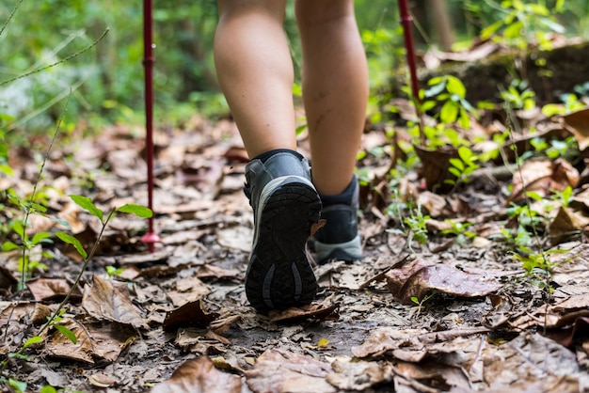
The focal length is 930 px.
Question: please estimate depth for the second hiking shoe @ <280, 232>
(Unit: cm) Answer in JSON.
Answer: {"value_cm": 131.3}

